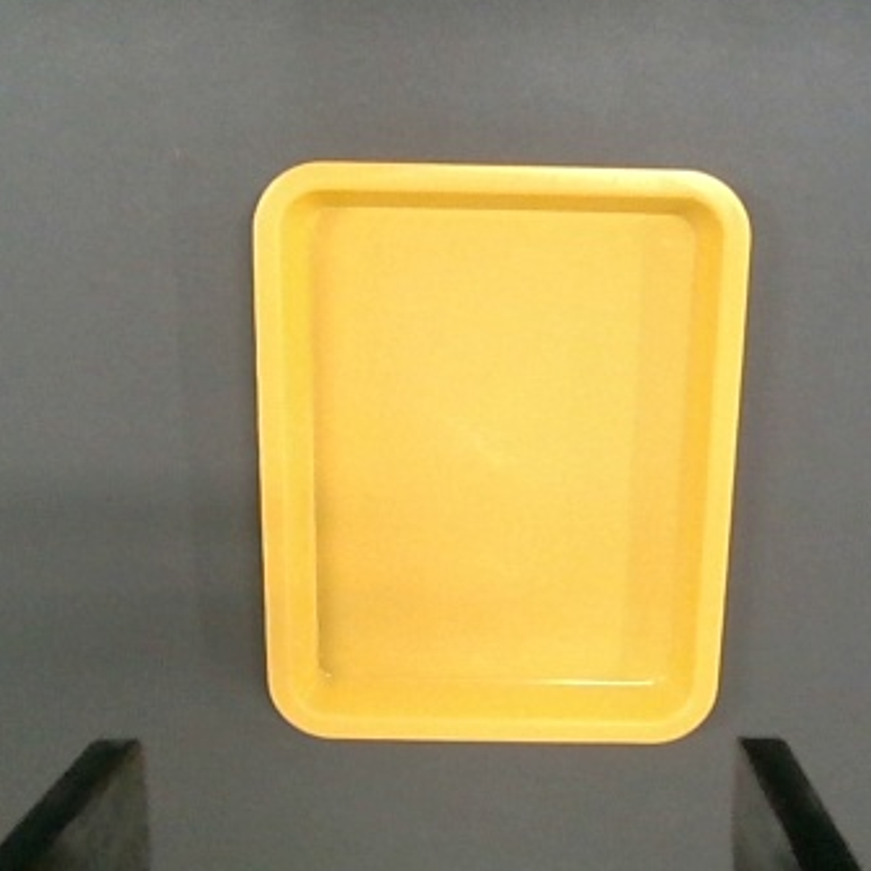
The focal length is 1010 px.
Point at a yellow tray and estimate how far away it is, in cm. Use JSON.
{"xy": [499, 351], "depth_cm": 57.3}
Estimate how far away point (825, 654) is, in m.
0.612
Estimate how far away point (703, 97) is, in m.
0.544
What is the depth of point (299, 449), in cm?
57.2
